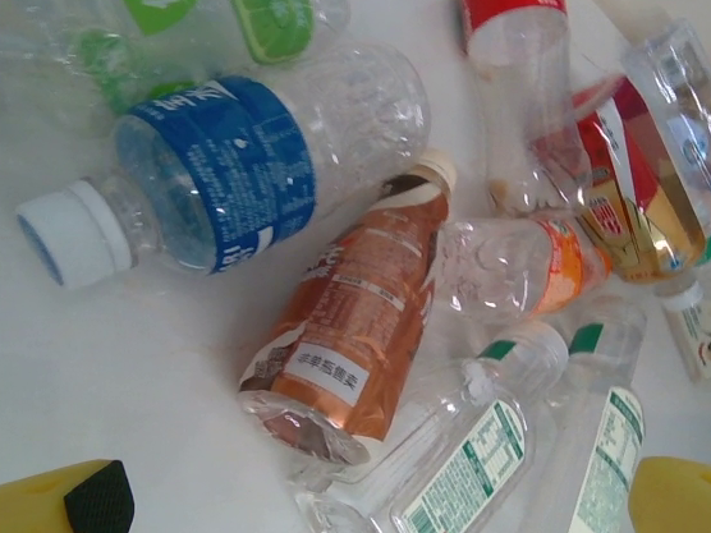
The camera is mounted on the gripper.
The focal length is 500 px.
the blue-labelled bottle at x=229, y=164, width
Around 2.3 inches, I'd say.

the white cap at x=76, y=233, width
Around 1.0 inches, I'd say.

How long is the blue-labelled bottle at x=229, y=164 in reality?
I'd guess 6.3 inches.

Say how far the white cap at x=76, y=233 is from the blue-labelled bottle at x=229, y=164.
Straight line: 2.0 inches.

